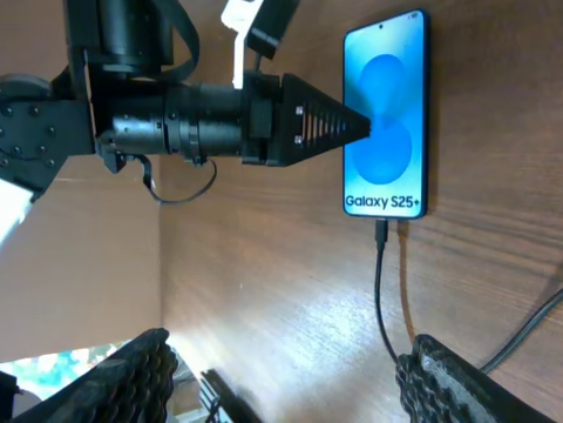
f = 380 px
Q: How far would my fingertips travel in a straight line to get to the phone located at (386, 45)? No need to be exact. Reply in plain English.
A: Around 28 cm, I'd say.
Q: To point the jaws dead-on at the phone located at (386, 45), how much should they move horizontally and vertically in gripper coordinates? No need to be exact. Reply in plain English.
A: Shift 8 cm right and 7 cm up.
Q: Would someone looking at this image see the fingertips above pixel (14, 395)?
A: Yes.
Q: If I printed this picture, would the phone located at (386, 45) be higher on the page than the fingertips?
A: Yes.
